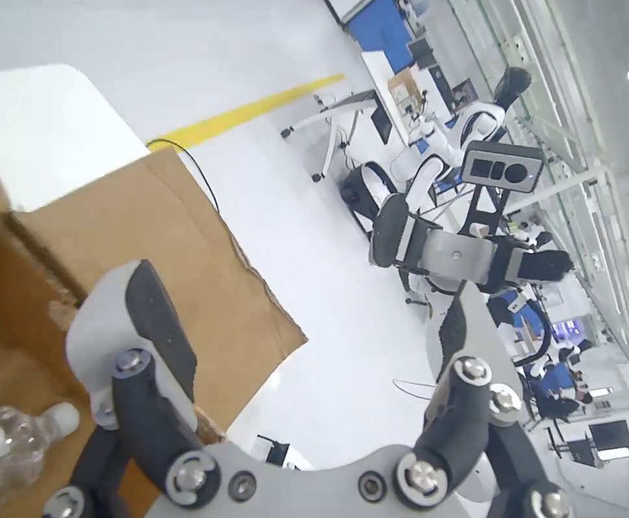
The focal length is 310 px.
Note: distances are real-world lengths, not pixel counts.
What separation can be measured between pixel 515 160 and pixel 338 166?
106.36 inches

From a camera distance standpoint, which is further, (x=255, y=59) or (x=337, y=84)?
(x=337, y=84)

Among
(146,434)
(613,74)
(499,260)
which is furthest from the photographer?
(613,74)

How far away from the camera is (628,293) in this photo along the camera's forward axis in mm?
5075

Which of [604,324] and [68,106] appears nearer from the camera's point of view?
[68,106]

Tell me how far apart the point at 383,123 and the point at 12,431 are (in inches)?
89.50

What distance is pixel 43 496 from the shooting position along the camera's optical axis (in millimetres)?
250

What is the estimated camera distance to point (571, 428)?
14.813 ft

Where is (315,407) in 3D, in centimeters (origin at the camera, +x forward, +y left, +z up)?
(153.0, -0.5, -75.3)

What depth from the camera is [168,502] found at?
0.055 metres

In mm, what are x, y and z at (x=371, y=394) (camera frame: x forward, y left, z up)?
(1916, -359, -851)

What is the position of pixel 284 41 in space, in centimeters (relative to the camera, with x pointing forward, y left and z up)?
(302.3, 30.1, 213.0)

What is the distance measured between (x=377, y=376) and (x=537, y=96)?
253.39 inches

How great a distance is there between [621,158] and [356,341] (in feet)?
21.887

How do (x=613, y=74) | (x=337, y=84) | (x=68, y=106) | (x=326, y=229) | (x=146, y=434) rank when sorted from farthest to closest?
(x=613, y=74) → (x=337, y=84) → (x=326, y=229) → (x=68, y=106) → (x=146, y=434)

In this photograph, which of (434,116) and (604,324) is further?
(604,324)

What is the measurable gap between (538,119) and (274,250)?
656.4 cm

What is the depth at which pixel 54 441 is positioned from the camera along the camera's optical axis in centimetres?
26.9

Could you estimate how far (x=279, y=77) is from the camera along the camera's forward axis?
2.608m

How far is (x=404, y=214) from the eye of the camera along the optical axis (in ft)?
0.863

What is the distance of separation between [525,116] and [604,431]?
5.555m

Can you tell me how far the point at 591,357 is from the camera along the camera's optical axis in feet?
17.976

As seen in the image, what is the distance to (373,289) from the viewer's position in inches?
97.49
